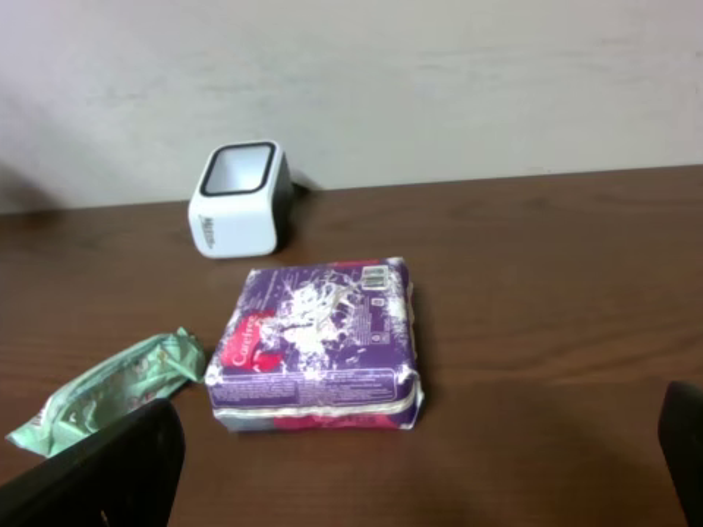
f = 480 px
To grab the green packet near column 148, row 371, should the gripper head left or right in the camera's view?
Left.
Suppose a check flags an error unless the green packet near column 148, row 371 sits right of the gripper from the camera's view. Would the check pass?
No.
